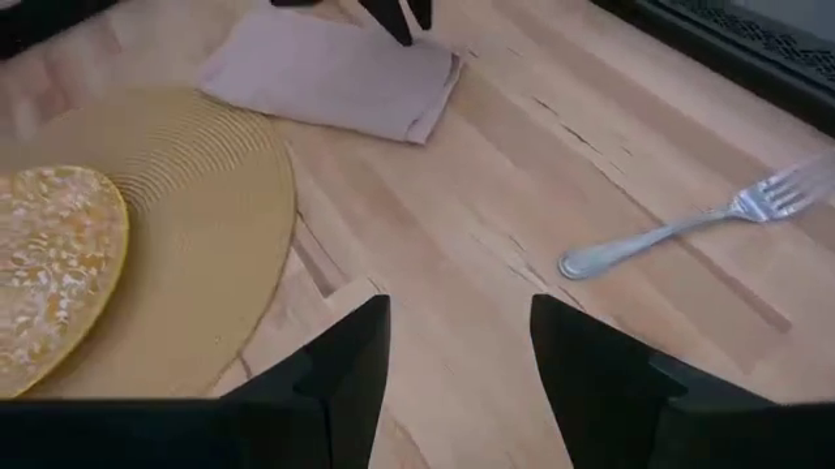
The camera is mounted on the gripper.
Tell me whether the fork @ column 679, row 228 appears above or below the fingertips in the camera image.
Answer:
above
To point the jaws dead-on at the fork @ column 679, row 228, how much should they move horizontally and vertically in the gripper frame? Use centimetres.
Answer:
right by 16.5, down by 3.8
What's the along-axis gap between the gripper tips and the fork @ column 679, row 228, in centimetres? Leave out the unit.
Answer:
17.3
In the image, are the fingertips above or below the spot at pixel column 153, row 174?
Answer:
below
